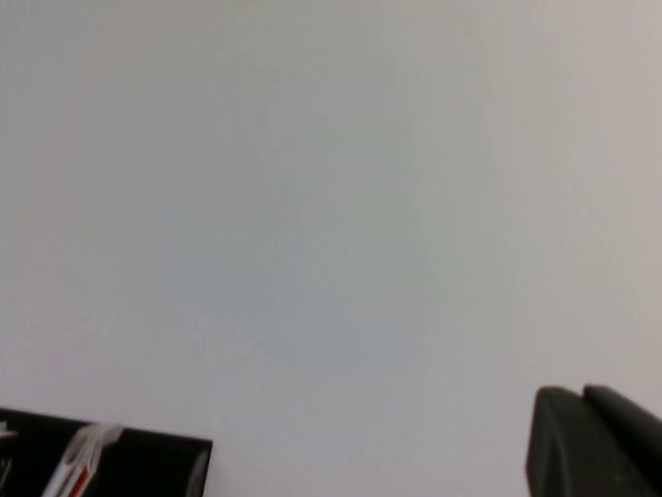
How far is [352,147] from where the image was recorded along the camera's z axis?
551mm

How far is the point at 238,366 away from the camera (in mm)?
537

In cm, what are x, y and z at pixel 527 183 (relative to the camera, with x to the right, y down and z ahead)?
(17.9, -6.3, 55.0)

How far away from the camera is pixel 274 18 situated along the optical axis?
558 millimetres

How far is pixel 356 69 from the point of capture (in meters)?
0.556

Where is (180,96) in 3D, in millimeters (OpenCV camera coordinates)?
(-125, -140, 553)

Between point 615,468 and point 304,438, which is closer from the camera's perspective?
point 615,468

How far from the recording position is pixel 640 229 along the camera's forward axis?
548 mm

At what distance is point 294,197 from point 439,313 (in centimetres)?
16.1

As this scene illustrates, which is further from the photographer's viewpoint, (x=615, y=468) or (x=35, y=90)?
(x=35, y=90)

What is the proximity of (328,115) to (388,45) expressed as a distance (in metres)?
0.083

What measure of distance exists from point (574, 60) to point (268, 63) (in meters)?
0.271

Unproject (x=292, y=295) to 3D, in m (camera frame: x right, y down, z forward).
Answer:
(-0.027, 0.035, 0.541)

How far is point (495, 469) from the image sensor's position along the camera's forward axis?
1.733 ft

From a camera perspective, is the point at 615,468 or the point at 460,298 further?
the point at 460,298

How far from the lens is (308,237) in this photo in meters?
0.545

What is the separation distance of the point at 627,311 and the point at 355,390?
0.244m

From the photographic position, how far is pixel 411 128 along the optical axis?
552mm

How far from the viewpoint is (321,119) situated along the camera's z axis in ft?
1.812

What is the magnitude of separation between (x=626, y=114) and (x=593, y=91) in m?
0.035

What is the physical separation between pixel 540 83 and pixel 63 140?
1.382 ft
